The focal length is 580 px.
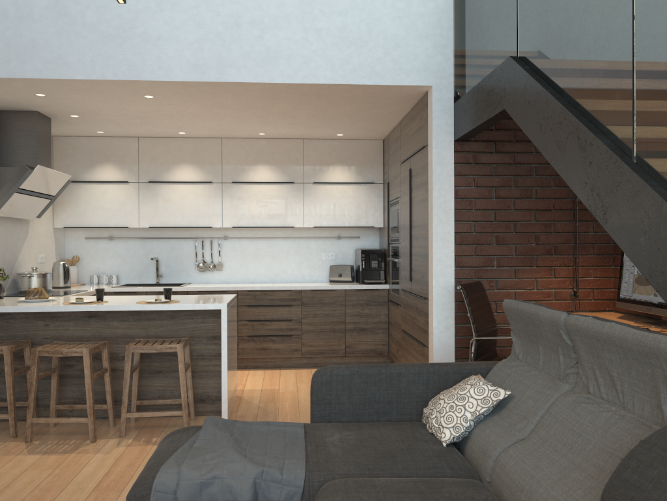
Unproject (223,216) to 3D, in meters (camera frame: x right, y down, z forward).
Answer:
(-1.17, -0.35, 6.10)

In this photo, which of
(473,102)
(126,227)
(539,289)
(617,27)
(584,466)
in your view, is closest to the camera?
(584,466)

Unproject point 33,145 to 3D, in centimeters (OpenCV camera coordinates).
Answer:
(-253, -89, 486)

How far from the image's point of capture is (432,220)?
4.17 m

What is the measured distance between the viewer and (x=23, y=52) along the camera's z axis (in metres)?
3.93

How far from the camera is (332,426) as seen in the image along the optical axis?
8.74ft

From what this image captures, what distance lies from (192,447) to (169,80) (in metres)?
2.66

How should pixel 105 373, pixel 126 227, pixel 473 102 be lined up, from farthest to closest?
pixel 126 227
pixel 105 373
pixel 473 102

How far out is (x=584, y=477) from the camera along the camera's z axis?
1777 millimetres

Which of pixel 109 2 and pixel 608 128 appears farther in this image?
pixel 109 2

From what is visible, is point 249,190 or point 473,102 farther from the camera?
point 249,190

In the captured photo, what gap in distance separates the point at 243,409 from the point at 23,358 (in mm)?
1622

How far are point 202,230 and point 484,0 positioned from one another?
3.90 m

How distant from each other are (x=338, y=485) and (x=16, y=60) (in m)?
3.58

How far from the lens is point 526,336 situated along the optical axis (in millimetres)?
2673

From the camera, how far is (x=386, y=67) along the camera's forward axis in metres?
4.14

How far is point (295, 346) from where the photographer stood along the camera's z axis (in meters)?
5.90

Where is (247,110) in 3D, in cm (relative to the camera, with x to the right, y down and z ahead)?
(-73, -118, 489)

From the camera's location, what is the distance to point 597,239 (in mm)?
4273

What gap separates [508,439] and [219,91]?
319cm

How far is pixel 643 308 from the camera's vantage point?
11.9 ft

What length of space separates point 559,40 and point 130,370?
10.4 ft

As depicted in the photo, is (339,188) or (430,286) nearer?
(430,286)
